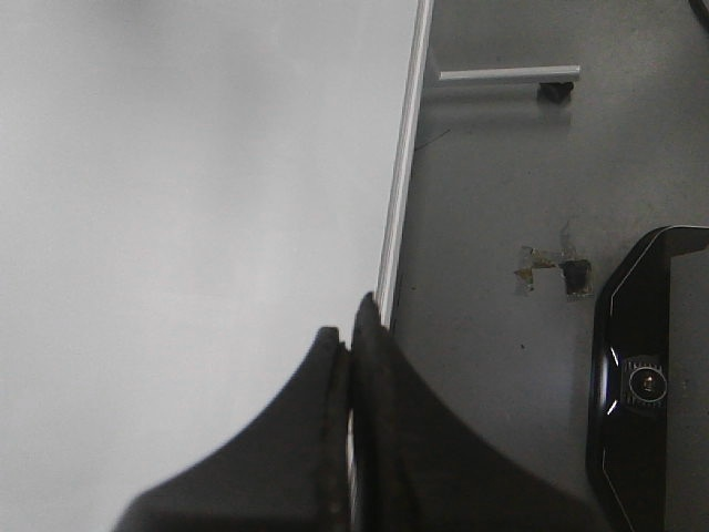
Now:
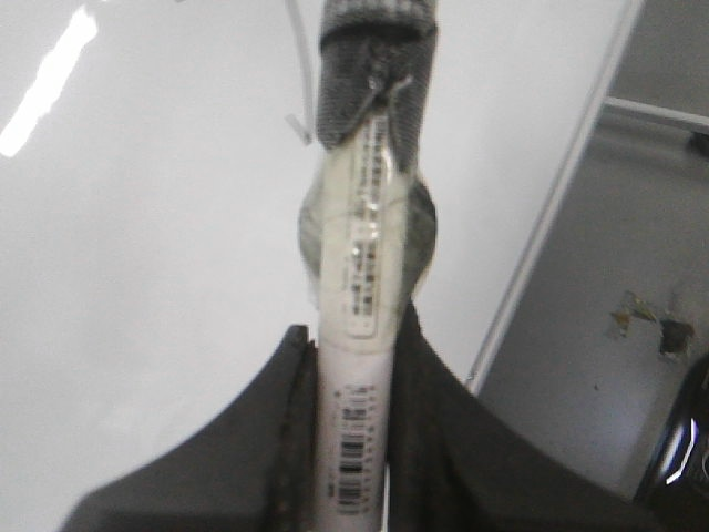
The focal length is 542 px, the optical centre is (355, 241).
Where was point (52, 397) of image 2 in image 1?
out of view
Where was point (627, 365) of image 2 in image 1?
[543, 315]
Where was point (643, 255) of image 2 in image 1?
[526, 209]
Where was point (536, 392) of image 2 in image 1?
[471, 369]
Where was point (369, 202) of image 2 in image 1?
moved
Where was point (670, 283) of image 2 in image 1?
[557, 227]
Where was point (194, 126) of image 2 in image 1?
out of view
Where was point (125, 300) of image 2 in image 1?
out of view
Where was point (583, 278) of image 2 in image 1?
[481, 247]
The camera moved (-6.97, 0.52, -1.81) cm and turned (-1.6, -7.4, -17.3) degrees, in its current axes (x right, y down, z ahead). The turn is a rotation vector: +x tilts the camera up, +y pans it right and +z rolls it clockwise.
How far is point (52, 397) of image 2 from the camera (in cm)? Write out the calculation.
In image 1: out of view, so can't triangulate
Depth by eye ≈ 28.1 cm
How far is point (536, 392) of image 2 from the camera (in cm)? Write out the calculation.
In image 1: (471, 369)
Lens distortion: small
Corrected for the turn = (471, 369) rotated by (1.6, 7.4, 17.3) degrees = (502, 397)
Shift in x = 502 − 536 = -34 px
Pixels from centre = 502 − 355 = 147 px
Depth = (focal length × move right − pixels from centre × move ahead) / shift = (542 × (-6.97) − 147 × (-1.81)) / (-34) = (-3777.74 − (-266.07)) / (-34) = -3511.67 / (-34) = 103.3 cm
